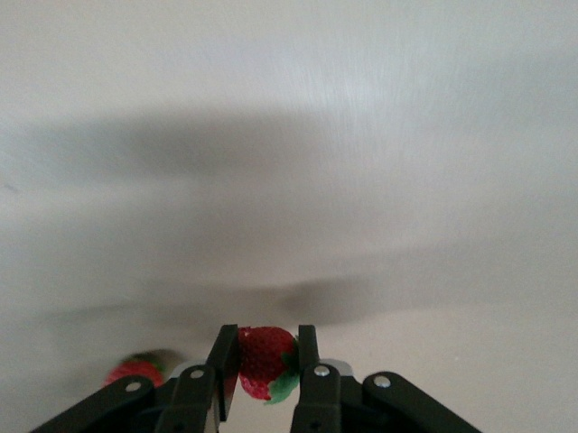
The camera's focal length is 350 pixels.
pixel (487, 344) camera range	8.2 inches
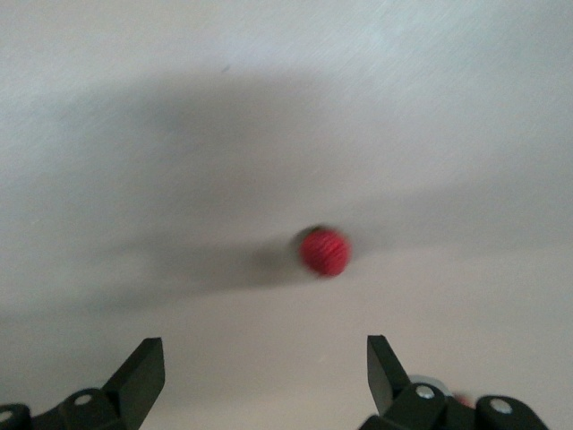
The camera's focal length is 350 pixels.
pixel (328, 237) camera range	8.4 inches
